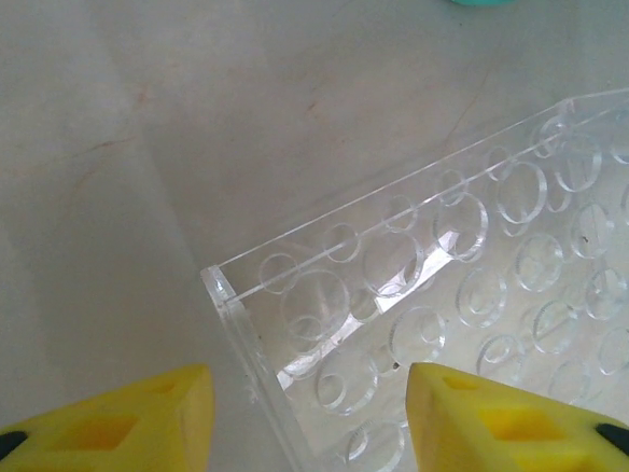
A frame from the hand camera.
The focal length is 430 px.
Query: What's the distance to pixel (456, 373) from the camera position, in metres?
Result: 0.085
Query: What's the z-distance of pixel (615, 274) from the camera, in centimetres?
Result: 16.5
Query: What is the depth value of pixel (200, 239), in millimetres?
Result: 107
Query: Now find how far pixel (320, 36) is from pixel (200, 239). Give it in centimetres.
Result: 6.1
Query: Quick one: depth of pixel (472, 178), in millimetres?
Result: 134
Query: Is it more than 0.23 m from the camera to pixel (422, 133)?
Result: No.
